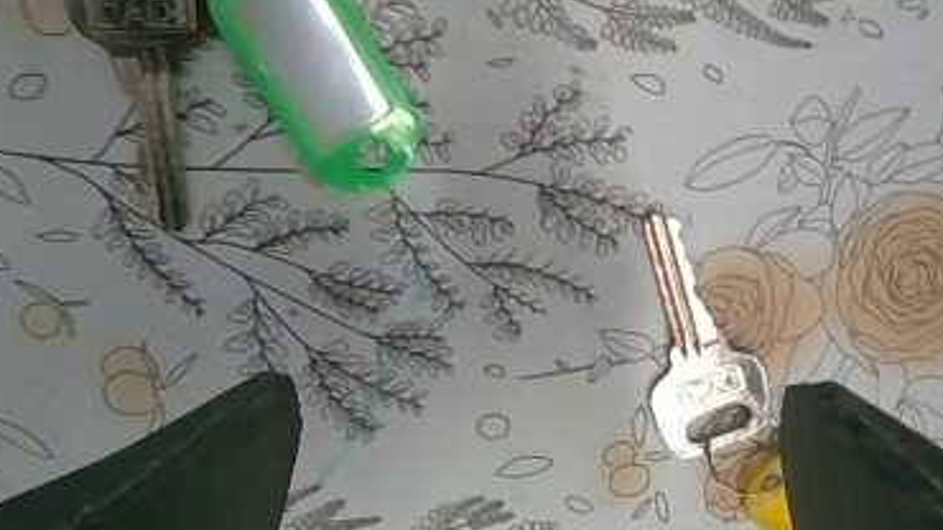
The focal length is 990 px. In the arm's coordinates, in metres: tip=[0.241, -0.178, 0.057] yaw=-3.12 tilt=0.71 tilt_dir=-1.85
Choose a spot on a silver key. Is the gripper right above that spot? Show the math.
Silver key: pixel (709, 403)
Going straight down, the gripper lands at: (477, 323)
Offset right in the image ≈ 0.049 m
Offset up in the image ≈ -0.019 m
Image right, in the arm's axes = (cos(yaw), sin(yaw)) = (cos(-3.12), sin(-3.12)) = (-1.000, -0.022)
Image up, in the arm's axes = (-sin(yaw), cos(yaw)) = (0.022, -1.000)
Move = offset right × image right + offset up × image up = 0.049 × (-1.000, -0.022) + (-0.019) × (0.022, -1.000) = (-0.049, 0.018) m
Goal = tip + move = (0.241, -0.178) + (-0.049, 0.018) = (0.192, -0.160) m
Length of the move = √((-0.049)² + 0.018²) = 0.052 m
Lined up (within 0.02 m)? 0.052 ≥ 0.02, so no
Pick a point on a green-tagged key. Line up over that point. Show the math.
Green-tagged key: pixel (294, 29)
Going straight down, the gripper lands at: (477, 323)
Offset right in the image ≈ -0.032 m
Offset up in the image ≈ 0.057 m
Image right, in the arm's axes = (cos(yaw), sin(yaw)) = (cos(-3.12), sin(-3.12)) = (-1.000, -0.022)
Image up, in the arm's axes = (-sin(yaw), cos(yaw)) = (0.022, -1.000)
Move = offset right × image right + offset up × image up = -0.032 × (-1.000, -0.022) + 0.057 × (0.022, -1.000) = (0.033, -0.056) m
Goal = tip + move = (0.241, -0.178) + (0.033, -0.056) = (0.274, -0.234) m
Length of the move = √(0.033² + (-0.056)²) = 0.065 m
Lined up already (within 0.02 m)? 0.065 ≥ 0.02, so no
